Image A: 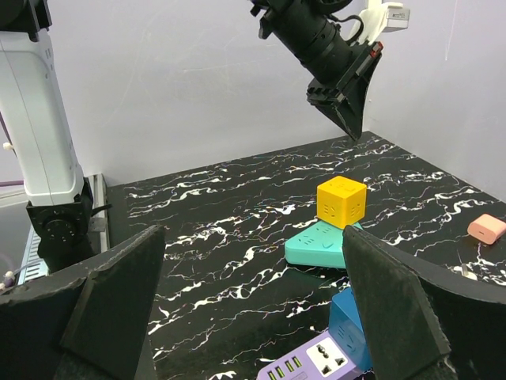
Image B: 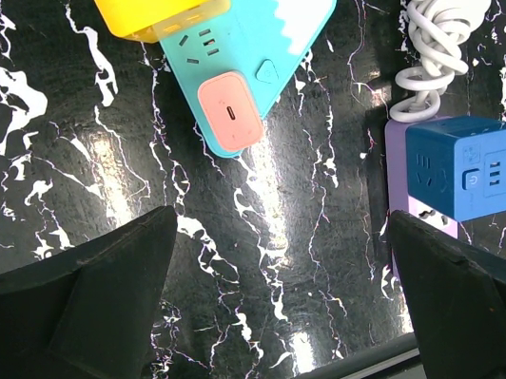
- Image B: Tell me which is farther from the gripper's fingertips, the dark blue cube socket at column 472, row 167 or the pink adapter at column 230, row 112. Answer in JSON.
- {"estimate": "dark blue cube socket"}
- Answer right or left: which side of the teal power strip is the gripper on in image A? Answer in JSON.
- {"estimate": "left"}
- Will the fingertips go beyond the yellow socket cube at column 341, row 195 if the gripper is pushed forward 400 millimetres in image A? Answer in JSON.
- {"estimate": true}
